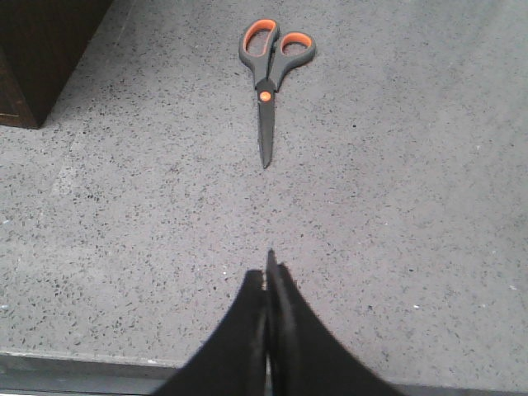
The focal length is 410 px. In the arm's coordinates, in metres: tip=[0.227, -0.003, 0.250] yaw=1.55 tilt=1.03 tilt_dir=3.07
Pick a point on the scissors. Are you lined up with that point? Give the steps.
Scissors: at (268, 70)
Going straight down, the gripper lands: below the picture
Gap right in the picture ≈ 0.015 m
Gap up in the picture ≈ 0.292 m
Picture right, in the arm's axes = (cos(yaw), sin(yaw)) = (cos(1.55), sin(1.55)) = (0.021, 1.000)
Picture up, in the arm's axes = (-sin(yaw), cos(yaw)) = (-1.000, 0.021)
Move = gap right * picture right + gap up * picture up = 0.015 * (0.021, 1.000) + 0.292 * (-1.000, 0.021) = (-0.292, 0.021) m
New position = tip + move = (0.227, -0.003) + (-0.292, 0.021) = (-0.065, 0.018) m
Length of the move = sqrt((-0.292)^2 + 0.021^2) = 0.293 m
Lined up (within 0.02 m)? 0.293 >= 0.02, so no
